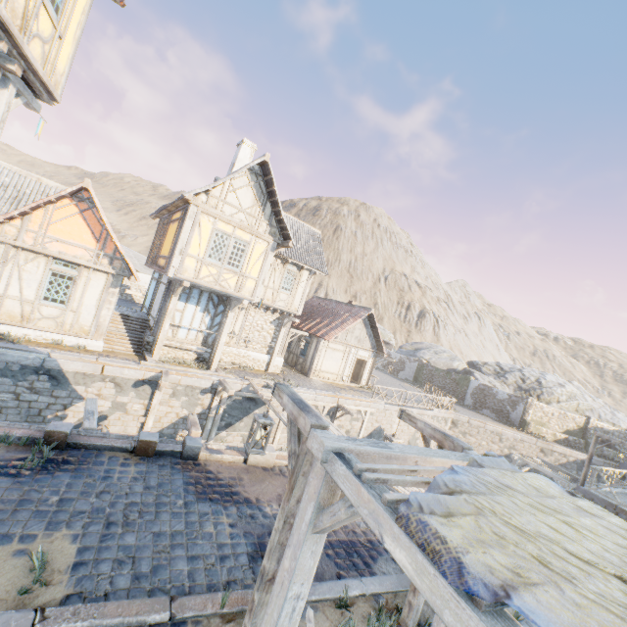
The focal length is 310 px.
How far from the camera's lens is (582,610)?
1.71 meters

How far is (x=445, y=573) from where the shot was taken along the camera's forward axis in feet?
5.99

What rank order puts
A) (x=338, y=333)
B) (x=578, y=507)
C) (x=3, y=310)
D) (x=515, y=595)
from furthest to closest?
(x=338, y=333)
(x=3, y=310)
(x=578, y=507)
(x=515, y=595)

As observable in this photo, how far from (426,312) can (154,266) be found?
6549 centimetres

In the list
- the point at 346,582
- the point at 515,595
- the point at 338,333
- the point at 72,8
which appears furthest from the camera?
the point at 338,333

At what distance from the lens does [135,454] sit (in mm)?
6984

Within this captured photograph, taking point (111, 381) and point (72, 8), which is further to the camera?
point (111, 381)

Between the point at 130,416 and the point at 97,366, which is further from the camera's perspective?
the point at 130,416

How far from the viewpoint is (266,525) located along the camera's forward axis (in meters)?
6.16

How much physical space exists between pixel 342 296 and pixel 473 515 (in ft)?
229

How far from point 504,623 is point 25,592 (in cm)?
513

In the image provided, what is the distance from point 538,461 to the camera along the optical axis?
65.4 ft

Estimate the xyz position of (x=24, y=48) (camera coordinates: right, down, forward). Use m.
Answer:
(-4.90, -4.50, 5.33)

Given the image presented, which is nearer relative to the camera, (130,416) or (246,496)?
(246,496)

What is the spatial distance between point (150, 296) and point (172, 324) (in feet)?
14.4

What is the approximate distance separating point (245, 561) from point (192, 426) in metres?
4.68

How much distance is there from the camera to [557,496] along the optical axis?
11.6 feet

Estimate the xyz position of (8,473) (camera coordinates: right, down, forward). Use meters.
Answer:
(-5.25, 2.75, 5.39)

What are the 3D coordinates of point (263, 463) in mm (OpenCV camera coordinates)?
(-1333, 3972, 8281)

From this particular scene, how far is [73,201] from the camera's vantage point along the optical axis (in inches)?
471

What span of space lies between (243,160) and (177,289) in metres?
8.73

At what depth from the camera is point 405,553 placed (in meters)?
2.08

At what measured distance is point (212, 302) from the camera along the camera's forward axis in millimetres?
15883
